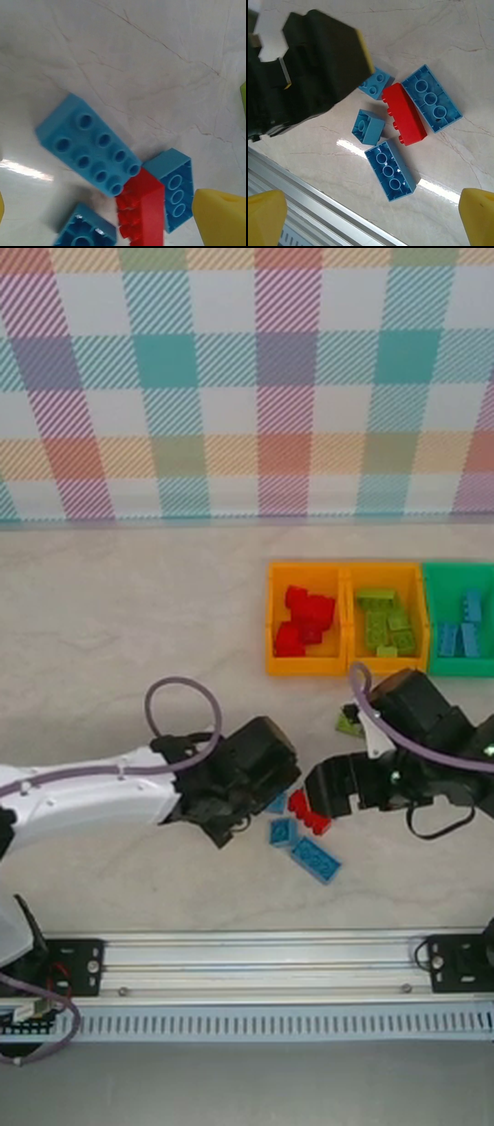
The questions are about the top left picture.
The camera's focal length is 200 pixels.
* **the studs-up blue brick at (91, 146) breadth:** 3.0 cm
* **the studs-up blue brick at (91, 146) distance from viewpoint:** 11.2 cm
